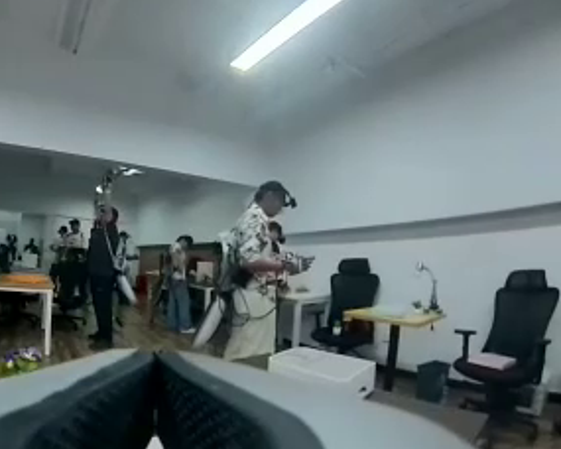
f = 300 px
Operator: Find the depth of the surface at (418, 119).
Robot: 281 centimeters
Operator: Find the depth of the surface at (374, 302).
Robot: 313 centimeters
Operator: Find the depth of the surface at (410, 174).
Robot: 289 centimeters
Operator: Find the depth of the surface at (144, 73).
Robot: 293 centimeters
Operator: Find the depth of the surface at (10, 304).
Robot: 279 centimeters
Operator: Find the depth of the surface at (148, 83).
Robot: 297 centimeters
